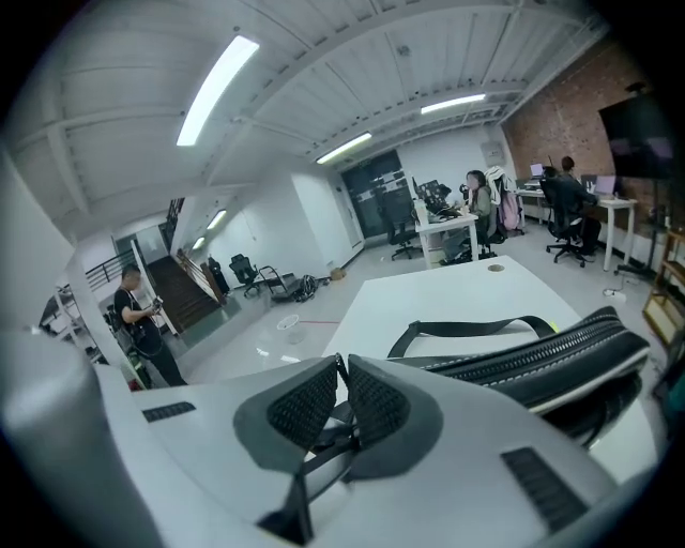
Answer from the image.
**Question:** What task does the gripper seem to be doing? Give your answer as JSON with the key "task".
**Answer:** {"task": "gripping or handling a strap of the black bag"}

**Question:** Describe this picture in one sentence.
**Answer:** A fisheye view from a gripper shows its dark jaws near a black zippered bag on a white table, with people, desks and chairs in an office-like room beyond.

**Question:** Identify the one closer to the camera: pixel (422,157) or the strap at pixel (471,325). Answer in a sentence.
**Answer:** Depth-wise, of pixel (422,157) and the strap at pixel (471,325), the nearer is the strap at pixel (471,325).

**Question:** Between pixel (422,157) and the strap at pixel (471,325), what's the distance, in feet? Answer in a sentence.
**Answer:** The 3D distance between pixel (422,157) and the strap at pixel (471,325) comes to 13.7 feet.

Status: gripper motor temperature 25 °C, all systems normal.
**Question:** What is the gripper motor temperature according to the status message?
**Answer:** The gripper motor temperature is 25 °C.

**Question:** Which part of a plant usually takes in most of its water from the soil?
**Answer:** The roots take in most of a plant's water from the soil.

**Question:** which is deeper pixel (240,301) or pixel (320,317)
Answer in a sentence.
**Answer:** In this photo, of pixel (240,301) and pixel (320,317), the more distant one is pixel (240,301).

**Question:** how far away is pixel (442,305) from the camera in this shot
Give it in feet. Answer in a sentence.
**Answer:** From where the picture was taken, pixel (442,305) is about 1.2 feet away.

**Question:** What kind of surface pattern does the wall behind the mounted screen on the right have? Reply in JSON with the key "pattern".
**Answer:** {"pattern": "brick"}

